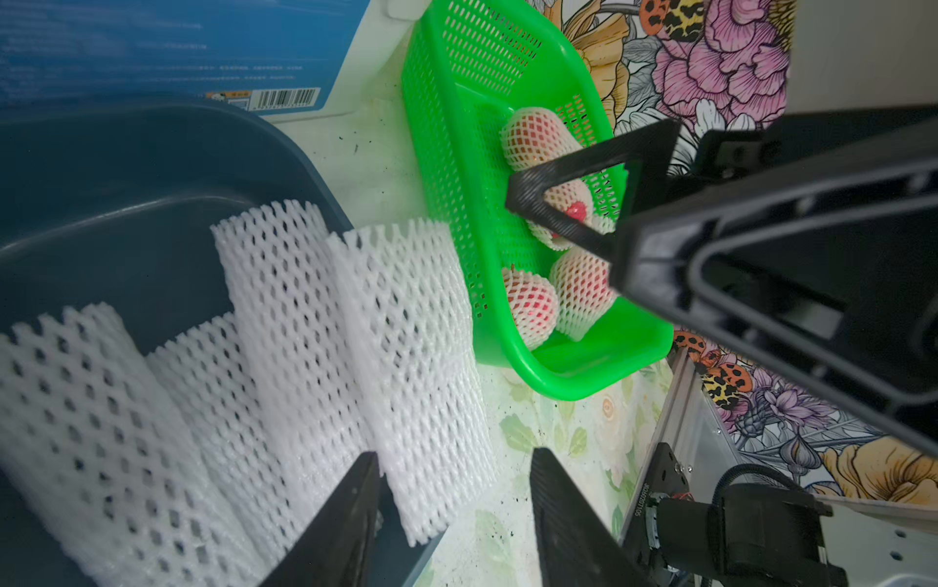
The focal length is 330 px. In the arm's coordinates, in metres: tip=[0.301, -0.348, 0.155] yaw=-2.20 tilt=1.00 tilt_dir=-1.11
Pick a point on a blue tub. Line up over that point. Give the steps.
Blue tub: at (126, 167)
Spot straight below the gripper: (349, 449)
Gap right in the picture ≈ -0.120 m
Gap up in the picture ≈ 0.124 m
Picture right, in the arm's axes = (cos(yaw), sin(yaw)) = (cos(-2.20), sin(-2.20)) = (-0.589, -0.808)
Picture up, in the arm's axes = (-sin(yaw), cos(yaw)) = (0.808, -0.589)
Move = gap right × picture right + gap up × picture up = -0.120 × (-0.589, -0.808) + 0.124 × (0.808, -0.589) = (0.171, 0.024) m
Goal = tip + move = (0.301, -0.348) + (0.171, 0.024) = (0.472, -0.324) m
Length of the move = √(0.171² + 0.024²) = 0.173 m
Lined up already (within 0.02 m)? 0.173 ≥ 0.02, so no
